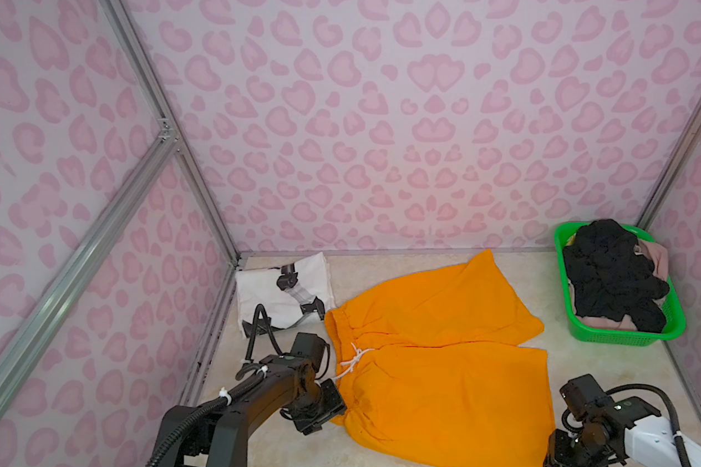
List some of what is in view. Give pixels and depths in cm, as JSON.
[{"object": "pink beige garment", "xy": [659, 255], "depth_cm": 105.5}, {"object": "black garment in basket", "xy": [611, 280], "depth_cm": 102.0}]
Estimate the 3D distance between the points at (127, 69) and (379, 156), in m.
0.539
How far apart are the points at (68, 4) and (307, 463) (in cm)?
92.3
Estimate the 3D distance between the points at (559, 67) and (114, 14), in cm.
87.0
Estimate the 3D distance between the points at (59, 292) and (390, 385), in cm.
61.2
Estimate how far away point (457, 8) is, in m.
0.804
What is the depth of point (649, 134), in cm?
98.3
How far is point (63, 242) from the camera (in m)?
0.685
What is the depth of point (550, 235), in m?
1.211
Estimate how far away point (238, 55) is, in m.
0.856
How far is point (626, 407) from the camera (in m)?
0.625
